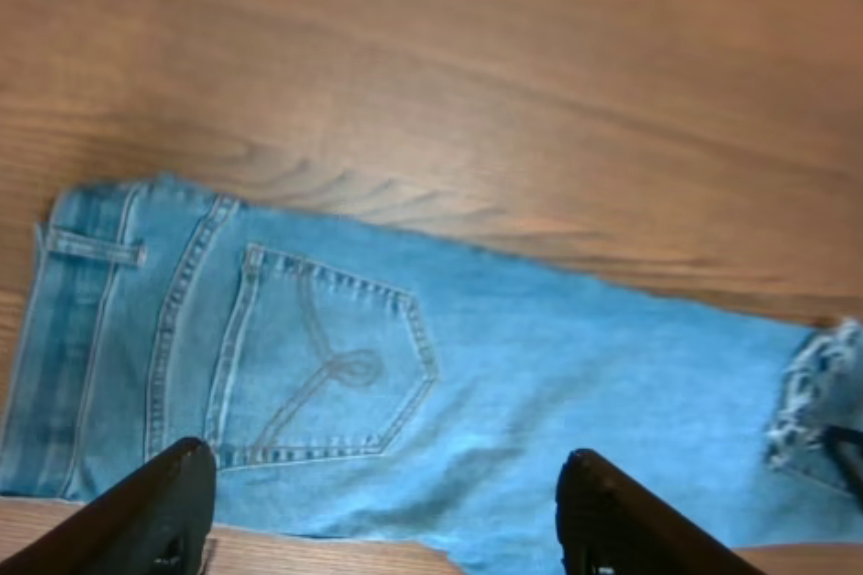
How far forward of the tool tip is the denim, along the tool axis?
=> 0.286m.
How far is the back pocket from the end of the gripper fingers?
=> 0.336m.
